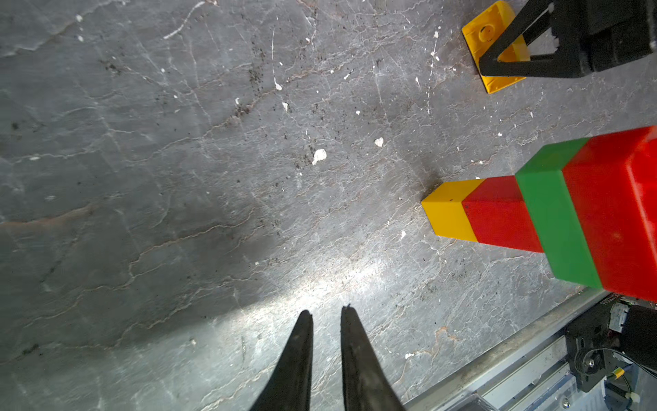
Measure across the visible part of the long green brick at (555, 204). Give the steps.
True span: about 6.9 cm
Edges: (550, 144), (562, 279)
Span in the image = sqrt((562 - 550)^2 + (279 - 144)^2) = 136 px
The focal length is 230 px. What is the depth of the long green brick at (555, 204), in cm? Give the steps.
Depth = focal length * true span / span in the image = 230 * 6.9 / 136 = 11.7 cm
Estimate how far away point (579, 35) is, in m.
0.143
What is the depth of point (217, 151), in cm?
13.9
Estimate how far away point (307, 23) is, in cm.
16.2
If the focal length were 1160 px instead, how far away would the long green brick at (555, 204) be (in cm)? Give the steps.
Depth = focal length * true span / span in the image = 1160 * 6.9 / 136 = 58.9 cm
